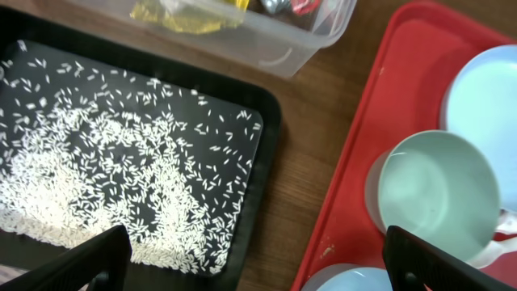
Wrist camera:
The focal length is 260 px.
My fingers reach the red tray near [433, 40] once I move 201 millimeters right, 51 millimeters up and 252 millimeters forward.
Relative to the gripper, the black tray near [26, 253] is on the left.
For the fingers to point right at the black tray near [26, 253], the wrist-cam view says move down.
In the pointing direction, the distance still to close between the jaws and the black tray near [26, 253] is 77 millimeters.
